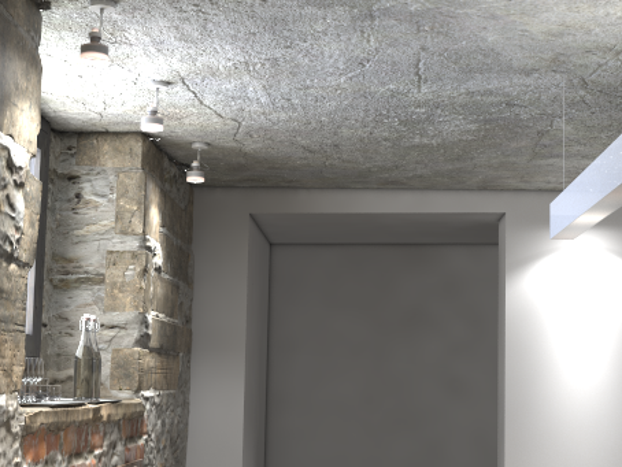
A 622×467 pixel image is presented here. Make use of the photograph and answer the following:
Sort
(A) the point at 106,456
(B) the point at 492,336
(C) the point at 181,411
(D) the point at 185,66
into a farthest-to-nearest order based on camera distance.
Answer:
(B) the point at 492,336 → (C) the point at 181,411 → (A) the point at 106,456 → (D) the point at 185,66

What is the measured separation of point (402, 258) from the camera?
751 centimetres

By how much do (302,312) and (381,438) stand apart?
904mm

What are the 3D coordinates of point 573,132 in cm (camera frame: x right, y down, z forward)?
(101, -39, 475)

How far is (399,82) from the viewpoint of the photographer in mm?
4025

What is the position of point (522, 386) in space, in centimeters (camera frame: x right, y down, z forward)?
(104, 76, 604)

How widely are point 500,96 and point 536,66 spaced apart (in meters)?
0.40

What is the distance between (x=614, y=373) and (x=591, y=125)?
1831 millimetres

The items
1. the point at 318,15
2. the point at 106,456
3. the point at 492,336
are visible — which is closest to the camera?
the point at 318,15

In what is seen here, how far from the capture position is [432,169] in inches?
221

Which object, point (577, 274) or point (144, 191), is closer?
point (144, 191)

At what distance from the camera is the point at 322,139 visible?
4.96m

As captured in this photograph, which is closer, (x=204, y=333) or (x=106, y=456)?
(x=106, y=456)

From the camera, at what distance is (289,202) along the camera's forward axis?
6.21 metres

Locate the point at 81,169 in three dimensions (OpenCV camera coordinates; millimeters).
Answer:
(-929, -261, 4878)

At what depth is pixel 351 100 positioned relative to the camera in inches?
169

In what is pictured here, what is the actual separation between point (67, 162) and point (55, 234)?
0.30 meters

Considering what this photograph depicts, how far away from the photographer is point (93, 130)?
16.0 feet

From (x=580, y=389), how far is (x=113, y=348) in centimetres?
246

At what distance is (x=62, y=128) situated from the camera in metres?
4.84

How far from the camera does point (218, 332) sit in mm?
6142

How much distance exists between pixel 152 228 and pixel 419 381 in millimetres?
2892

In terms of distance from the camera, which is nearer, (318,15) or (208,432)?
(318,15)
